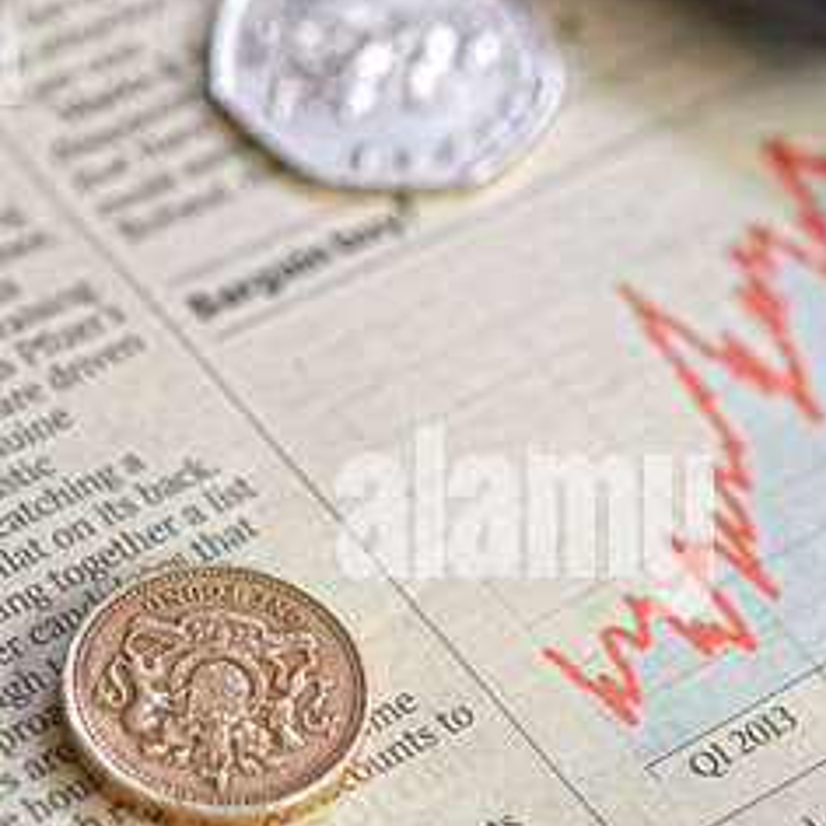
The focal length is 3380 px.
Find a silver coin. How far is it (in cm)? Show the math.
Pixel: (383, 61)
Edges: (215, 29), (561, 99)
Size in pixels = √((561 - 215)² + (99 - 29)²) = 353 px
True size ≈ 2.7 cm
Depth = focal length × true size / size in pixels = 3380 × 2.7 / 353 = 25.9 cm
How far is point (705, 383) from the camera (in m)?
0.244
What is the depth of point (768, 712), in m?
0.224
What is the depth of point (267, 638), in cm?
22.1
